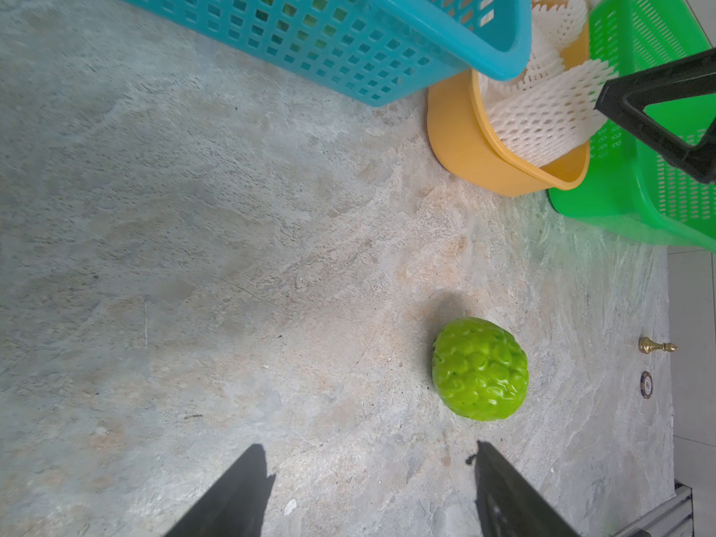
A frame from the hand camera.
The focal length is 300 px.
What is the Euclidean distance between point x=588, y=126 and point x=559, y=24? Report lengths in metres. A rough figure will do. 0.09 m
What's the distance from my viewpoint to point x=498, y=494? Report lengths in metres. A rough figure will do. 0.07 m
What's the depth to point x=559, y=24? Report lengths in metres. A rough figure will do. 0.26 m
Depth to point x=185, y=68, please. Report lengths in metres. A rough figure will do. 0.18 m
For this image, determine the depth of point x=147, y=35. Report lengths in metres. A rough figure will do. 0.17 m
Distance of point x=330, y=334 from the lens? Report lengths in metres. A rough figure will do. 0.21 m
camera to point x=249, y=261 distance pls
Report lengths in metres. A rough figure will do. 0.19 m
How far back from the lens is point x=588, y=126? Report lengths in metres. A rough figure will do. 0.24 m
